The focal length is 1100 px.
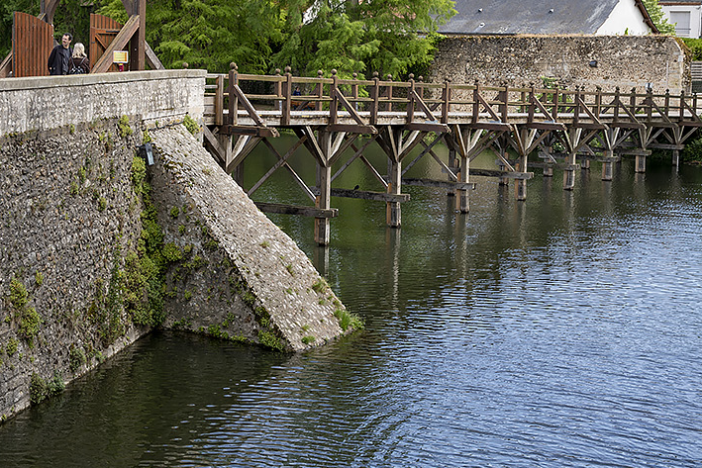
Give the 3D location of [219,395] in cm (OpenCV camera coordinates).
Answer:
(-141, 172, 1178)

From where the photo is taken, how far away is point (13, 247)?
11.0 m

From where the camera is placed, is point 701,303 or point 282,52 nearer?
point 701,303

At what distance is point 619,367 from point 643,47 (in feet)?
97.0

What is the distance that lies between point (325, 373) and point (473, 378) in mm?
1703

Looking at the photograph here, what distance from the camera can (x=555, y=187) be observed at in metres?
31.3

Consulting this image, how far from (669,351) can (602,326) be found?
130 centimetres

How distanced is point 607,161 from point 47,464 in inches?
1036

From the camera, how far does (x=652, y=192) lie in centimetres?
3040

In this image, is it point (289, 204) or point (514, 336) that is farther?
point (289, 204)

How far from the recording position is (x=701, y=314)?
1621cm

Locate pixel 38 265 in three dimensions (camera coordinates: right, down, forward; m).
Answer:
(-3.28, 0.33, 11.41)

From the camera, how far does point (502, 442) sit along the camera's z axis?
35.6ft

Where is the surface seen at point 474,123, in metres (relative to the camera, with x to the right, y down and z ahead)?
(2.83, -2.55, 25.37)

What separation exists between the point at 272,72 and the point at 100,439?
2360 centimetres

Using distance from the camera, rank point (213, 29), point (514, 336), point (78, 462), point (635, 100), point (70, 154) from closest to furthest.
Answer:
1. point (78, 462)
2. point (70, 154)
3. point (514, 336)
4. point (213, 29)
5. point (635, 100)

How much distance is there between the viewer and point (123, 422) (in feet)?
35.7

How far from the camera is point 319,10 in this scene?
3312cm

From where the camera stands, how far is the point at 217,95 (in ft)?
56.3

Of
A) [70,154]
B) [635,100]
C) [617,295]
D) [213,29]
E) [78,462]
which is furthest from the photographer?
[635,100]

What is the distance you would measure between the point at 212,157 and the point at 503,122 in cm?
1224

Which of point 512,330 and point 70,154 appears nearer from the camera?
point 70,154

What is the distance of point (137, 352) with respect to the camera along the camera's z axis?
13085 millimetres
